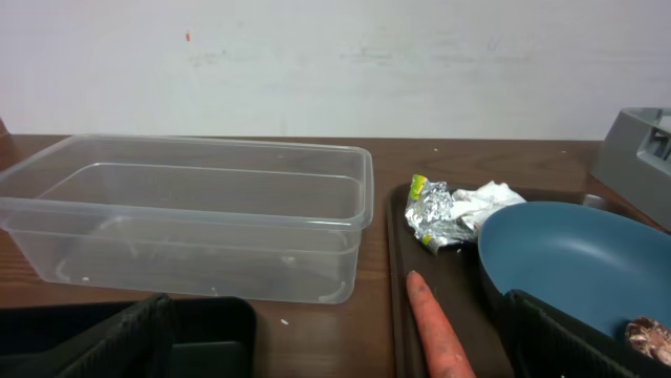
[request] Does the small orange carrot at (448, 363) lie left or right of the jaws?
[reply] Right.
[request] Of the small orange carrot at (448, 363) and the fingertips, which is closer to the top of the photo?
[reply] The fingertips.
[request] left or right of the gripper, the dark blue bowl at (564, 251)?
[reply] Right.
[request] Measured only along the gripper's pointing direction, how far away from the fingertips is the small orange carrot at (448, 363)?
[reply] 83 millimeters.
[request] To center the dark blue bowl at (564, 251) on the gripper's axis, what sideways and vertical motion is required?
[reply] Right 237 millimeters, then down 141 millimeters.
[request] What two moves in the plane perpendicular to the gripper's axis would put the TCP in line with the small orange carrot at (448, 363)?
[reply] Right 75 millimeters, then down 135 millimeters.
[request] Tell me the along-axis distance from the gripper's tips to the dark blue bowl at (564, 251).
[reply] 218 millimeters.
